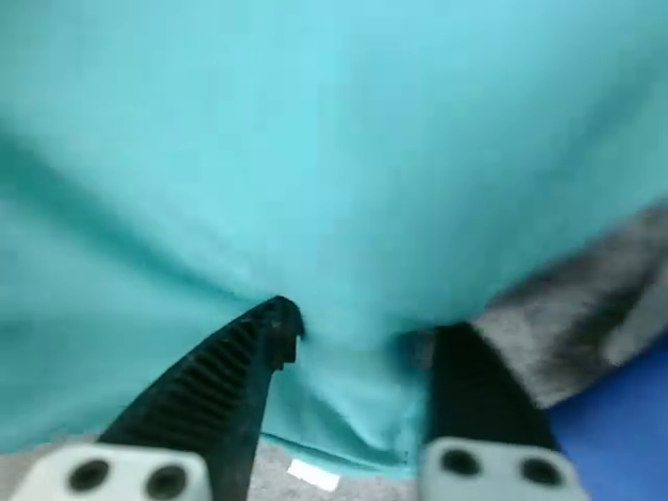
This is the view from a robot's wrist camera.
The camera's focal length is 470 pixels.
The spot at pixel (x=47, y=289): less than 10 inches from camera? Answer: Yes.
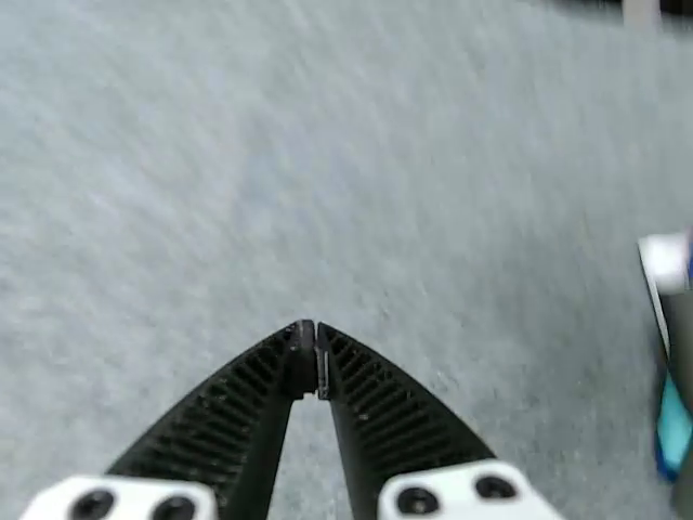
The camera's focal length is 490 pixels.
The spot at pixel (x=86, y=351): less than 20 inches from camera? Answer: Yes.
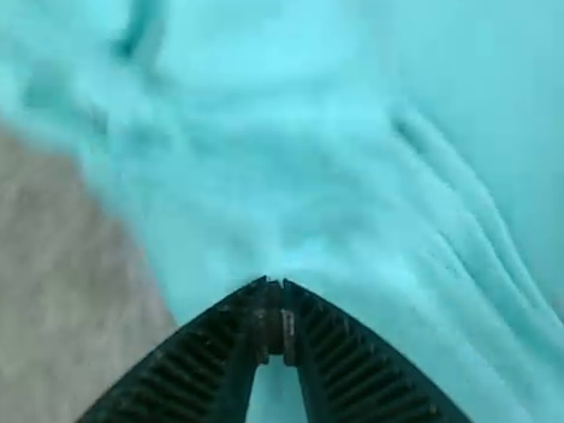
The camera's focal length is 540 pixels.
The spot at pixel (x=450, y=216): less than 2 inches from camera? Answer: No.
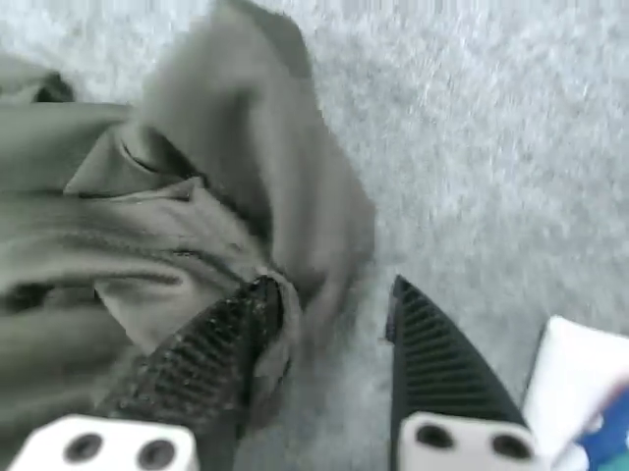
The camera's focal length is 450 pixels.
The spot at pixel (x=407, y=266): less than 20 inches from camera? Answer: Yes.
